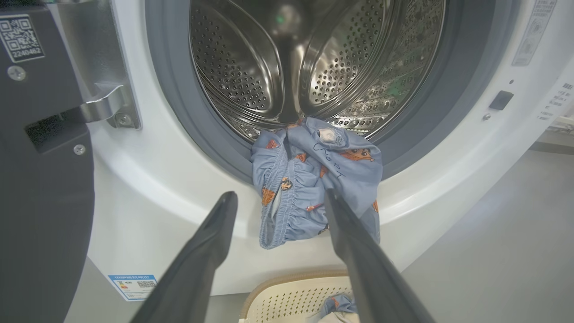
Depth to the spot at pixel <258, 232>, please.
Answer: 12.1 inches
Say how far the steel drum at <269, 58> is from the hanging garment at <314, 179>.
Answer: 15.2 inches
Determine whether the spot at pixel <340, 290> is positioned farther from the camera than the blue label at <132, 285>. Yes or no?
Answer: Yes
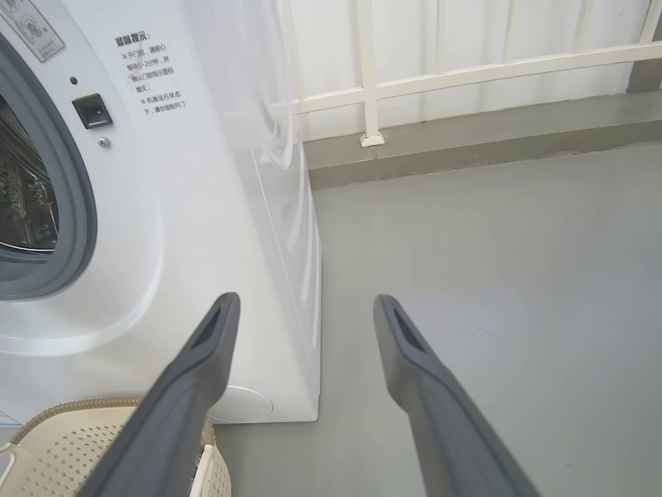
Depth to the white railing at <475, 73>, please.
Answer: 34.4 inches
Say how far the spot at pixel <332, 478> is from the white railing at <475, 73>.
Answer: 36.6 inches
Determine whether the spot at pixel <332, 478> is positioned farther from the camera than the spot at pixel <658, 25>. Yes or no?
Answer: No
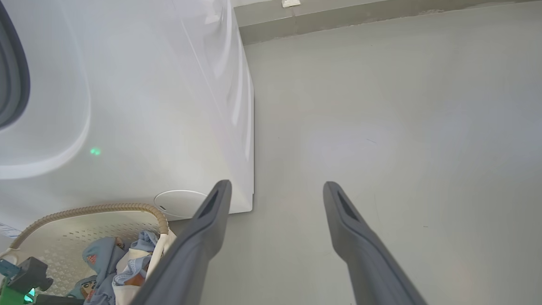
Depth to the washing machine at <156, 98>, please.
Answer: 9.0 inches
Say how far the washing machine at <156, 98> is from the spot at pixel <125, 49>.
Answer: 2.0 inches
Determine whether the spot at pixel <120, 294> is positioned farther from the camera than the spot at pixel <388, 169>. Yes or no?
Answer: No
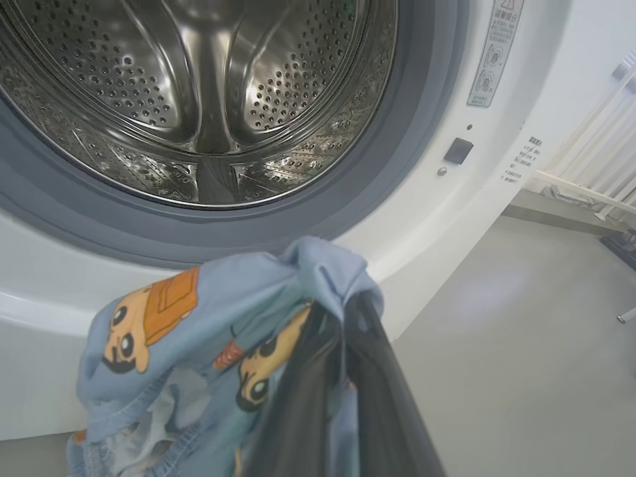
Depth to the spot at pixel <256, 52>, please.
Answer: 20.2 inches
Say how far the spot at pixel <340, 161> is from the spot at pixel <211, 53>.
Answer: 12.1 inches
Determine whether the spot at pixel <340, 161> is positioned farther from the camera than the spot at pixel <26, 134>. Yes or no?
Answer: Yes
